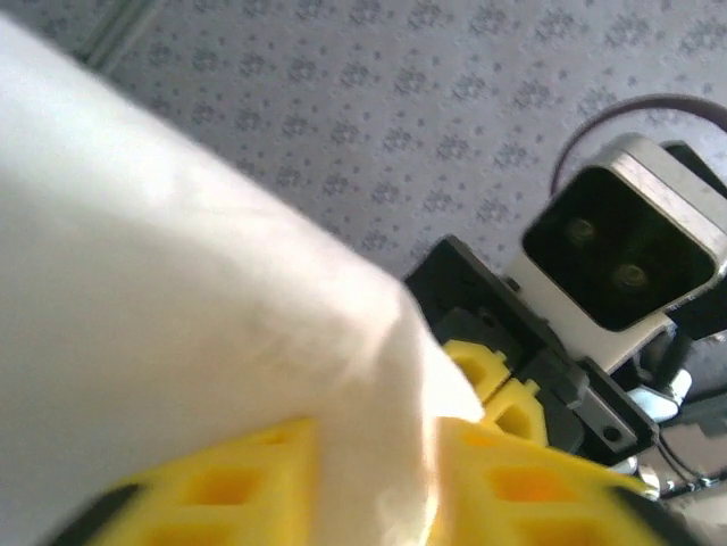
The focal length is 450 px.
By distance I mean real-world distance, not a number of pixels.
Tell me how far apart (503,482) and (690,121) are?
69.1cm

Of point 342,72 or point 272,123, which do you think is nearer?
point 342,72

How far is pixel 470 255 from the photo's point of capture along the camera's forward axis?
0.531ft

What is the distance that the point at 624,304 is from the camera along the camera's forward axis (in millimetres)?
134

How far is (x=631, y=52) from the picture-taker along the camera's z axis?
0.57m

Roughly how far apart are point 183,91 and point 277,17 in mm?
218

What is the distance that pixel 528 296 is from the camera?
174 millimetres

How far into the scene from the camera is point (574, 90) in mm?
607

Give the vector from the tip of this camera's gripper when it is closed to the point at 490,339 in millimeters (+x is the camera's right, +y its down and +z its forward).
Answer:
(38, -13, 53)

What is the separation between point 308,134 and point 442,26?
0.853 ft

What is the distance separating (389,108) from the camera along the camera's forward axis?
681 mm

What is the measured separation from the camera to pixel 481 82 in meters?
0.63

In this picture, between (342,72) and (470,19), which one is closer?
(470,19)

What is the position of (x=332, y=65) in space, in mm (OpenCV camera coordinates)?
(-56, -319, 680)

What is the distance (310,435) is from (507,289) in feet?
0.33

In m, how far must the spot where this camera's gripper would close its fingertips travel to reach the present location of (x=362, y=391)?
0.01

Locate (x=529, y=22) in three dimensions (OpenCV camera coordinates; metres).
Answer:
(0.215, -0.336, 0.590)

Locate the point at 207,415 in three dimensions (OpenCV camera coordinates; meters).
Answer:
(-0.032, 0.028, 0.089)

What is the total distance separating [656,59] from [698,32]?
0.05 m

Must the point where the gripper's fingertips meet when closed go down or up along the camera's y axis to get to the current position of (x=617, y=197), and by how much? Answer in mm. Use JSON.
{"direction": "up", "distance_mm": 55}

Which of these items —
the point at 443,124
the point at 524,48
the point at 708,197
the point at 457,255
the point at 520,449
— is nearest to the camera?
the point at 520,449

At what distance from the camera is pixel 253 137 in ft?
2.50

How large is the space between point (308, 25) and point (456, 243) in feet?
2.08

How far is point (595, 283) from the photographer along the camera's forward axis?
0.14 meters

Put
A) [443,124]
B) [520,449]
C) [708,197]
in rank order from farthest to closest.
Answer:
[443,124], [708,197], [520,449]

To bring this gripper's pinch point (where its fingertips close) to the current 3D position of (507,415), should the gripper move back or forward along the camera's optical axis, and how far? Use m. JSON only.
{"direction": "forward", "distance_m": 0.039}

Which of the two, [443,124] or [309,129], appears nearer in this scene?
[443,124]
